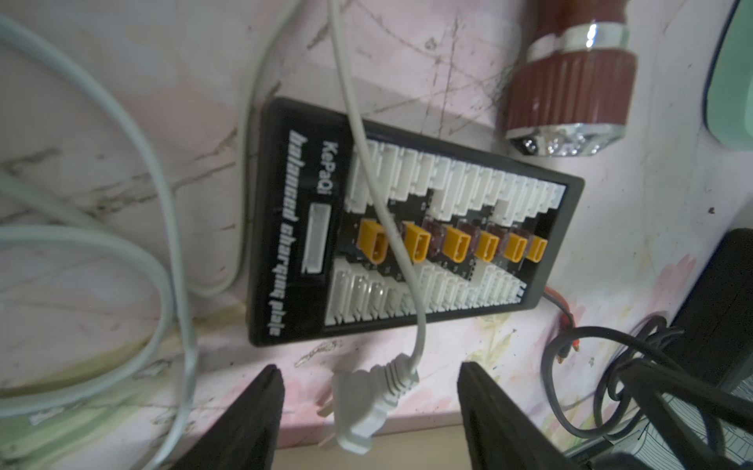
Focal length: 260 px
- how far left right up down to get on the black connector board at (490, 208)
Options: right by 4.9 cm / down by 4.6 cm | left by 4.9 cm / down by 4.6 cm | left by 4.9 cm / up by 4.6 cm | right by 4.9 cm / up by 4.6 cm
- right by 4.9 cm / up by 4.6 cm
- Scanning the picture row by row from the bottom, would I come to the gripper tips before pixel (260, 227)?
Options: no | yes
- yes
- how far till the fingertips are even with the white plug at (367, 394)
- 0.5 cm
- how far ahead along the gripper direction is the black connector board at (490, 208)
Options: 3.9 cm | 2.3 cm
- 3.9 cm
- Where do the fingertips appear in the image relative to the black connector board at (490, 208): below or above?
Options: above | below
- below
